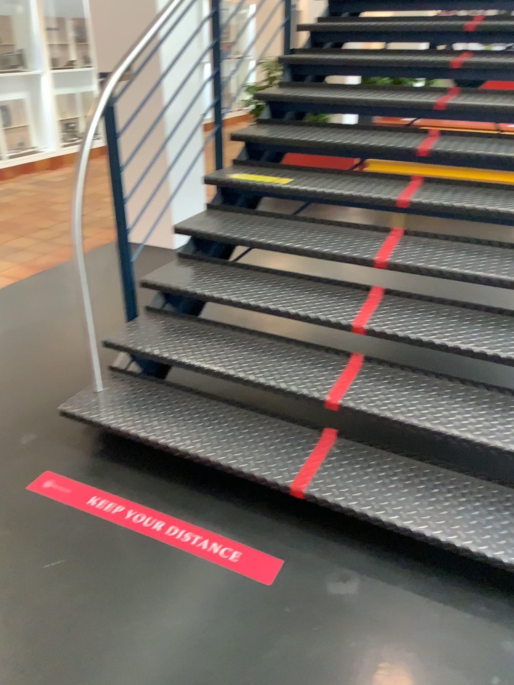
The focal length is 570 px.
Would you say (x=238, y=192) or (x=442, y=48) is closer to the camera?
(x=238, y=192)

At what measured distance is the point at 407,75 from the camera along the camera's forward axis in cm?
315

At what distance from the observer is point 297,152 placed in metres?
3.00

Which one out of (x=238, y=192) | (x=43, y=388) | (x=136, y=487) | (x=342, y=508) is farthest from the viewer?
(x=238, y=192)

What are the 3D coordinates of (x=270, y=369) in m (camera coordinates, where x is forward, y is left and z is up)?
(2.20, -0.06, -0.13)

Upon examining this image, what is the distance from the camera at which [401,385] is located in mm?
2121

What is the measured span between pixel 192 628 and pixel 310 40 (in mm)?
3570

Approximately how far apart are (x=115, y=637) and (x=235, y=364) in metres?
1.03

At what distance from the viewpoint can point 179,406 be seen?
228 centimetres

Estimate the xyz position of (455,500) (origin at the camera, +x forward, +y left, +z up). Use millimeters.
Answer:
(1806, -633, -526)

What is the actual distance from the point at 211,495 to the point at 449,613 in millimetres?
864

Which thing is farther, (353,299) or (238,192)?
(238,192)

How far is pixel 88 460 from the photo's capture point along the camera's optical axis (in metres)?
2.24

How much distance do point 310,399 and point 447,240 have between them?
0.93m

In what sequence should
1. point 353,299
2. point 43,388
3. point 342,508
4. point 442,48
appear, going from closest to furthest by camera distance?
point 342,508, point 353,299, point 43,388, point 442,48

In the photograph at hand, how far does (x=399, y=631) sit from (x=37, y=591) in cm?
106

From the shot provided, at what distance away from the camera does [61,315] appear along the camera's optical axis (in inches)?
134

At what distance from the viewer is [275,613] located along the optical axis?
1637 millimetres

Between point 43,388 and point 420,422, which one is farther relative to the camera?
point 43,388

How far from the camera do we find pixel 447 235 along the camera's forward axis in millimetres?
2467

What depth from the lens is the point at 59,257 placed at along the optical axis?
4457 mm

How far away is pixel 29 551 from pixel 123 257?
120 cm

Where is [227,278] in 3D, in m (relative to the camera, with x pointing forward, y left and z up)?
(2.59, 0.13, 0.26)
